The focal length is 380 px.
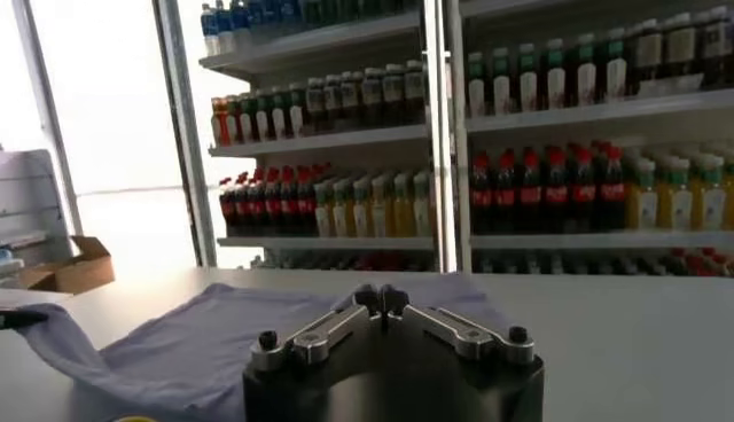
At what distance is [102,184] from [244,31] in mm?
1919

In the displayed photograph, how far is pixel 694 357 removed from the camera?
0.401 m

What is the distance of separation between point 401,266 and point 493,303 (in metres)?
0.821

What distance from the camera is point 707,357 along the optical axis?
0.401 metres

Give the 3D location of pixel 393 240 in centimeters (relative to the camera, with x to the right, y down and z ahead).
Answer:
(7.5, 8.1, 125.8)

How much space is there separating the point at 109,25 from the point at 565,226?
277.0 cm

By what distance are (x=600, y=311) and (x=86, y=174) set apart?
3.223m

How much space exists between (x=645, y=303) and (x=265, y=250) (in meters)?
1.524

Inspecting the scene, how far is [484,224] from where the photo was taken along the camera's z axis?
3.891 ft

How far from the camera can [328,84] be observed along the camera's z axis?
4.306ft

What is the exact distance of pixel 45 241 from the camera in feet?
9.229

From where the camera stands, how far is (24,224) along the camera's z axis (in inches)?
107.60

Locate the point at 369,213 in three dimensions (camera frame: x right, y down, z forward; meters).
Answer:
(-0.004, -0.006, 1.310)

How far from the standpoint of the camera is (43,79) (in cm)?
263.9

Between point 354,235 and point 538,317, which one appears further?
point 354,235

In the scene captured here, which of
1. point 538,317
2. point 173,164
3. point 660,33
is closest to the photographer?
point 538,317

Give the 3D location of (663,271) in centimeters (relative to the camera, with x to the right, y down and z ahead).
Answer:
(85.1, 16.2, 109.8)

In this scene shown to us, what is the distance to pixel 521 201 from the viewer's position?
113.8cm

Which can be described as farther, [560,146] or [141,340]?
[560,146]

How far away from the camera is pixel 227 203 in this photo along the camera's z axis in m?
1.501

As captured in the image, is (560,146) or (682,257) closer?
(682,257)

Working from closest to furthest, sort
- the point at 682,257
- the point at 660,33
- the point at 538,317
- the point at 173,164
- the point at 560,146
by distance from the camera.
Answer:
1. the point at 538,317
2. the point at 660,33
3. the point at 682,257
4. the point at 560,146
5. the point at 173,164

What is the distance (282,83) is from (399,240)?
0.940 meters
